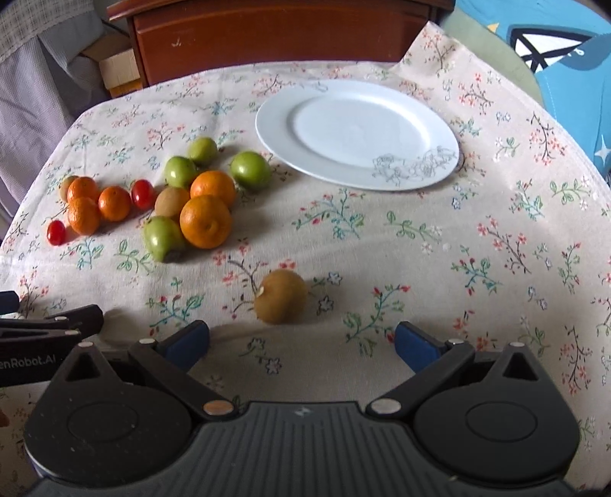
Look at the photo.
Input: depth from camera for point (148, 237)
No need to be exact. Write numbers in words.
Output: Sixteen centimetres
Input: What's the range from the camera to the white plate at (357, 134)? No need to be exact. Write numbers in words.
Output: Twenty-six centimetres
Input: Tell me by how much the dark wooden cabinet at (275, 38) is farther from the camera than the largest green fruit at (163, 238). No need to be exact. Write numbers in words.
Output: Fifteen centimetres
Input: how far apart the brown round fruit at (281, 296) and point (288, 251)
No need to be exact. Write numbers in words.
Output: Five centimetres
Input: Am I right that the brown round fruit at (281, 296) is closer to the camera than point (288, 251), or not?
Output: Yes
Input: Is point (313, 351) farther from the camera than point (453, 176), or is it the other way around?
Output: Point (453, 176)
